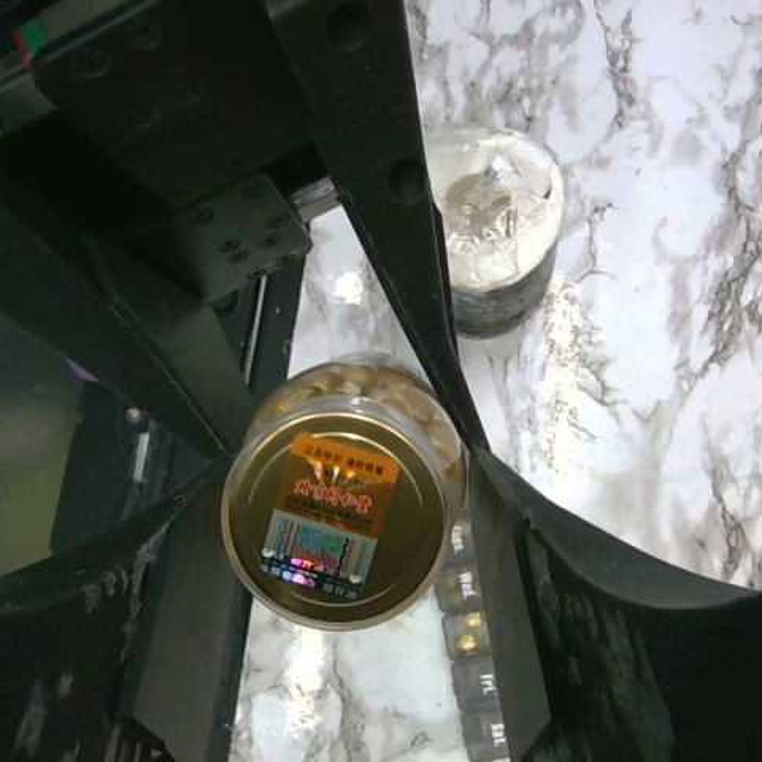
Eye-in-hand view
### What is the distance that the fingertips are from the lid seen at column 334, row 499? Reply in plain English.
The distance from the fingertips to the lid seen at column 334, row 499 is 4.3 centimetres.

